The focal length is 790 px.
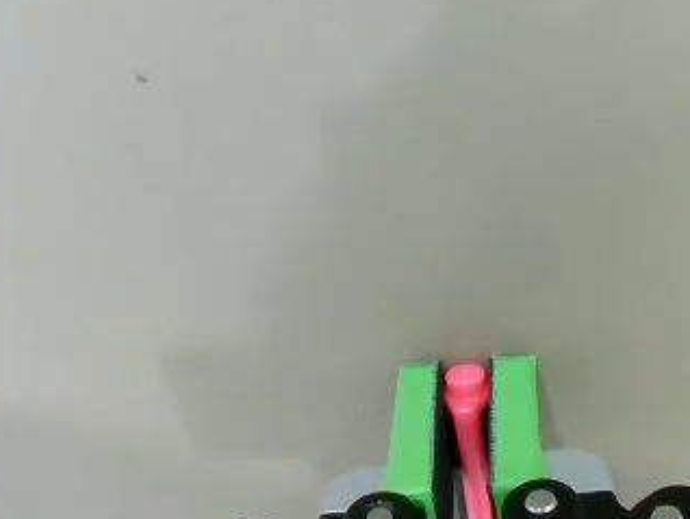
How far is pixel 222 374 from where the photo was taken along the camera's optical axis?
168 millimetres

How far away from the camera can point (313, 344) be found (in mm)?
162

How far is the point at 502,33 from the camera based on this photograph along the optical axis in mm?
132

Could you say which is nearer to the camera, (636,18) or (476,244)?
(636,18)

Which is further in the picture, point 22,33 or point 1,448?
point 1,448

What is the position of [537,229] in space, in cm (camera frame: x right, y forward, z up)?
(3.6, 14.4, 0.5)

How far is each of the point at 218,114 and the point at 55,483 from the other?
4.30 inches

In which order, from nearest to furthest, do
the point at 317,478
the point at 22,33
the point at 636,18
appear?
the point at 636,18 → the point at 22,33 → the point at 317,478

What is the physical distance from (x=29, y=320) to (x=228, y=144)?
0.220 ft

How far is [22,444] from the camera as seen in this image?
18.8cm

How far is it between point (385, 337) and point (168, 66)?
0.07 m

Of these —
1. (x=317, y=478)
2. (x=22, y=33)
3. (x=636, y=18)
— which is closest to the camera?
(x=636, y=18)

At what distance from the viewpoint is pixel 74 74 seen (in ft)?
0.49

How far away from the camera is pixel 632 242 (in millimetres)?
142

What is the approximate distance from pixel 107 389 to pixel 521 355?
0.09m

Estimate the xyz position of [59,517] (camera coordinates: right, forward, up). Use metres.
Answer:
(-0.078, 0.196, -0.069)

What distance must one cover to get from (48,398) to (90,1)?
93 mm

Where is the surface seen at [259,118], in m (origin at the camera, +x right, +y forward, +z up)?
(-0.016, 0.145, 0.026)

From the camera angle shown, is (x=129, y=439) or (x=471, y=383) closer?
(x=471, y=383)

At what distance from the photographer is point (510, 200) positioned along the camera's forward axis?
0.470 ft

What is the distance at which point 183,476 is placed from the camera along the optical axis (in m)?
0.18

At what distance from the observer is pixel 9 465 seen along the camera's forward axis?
0.19m
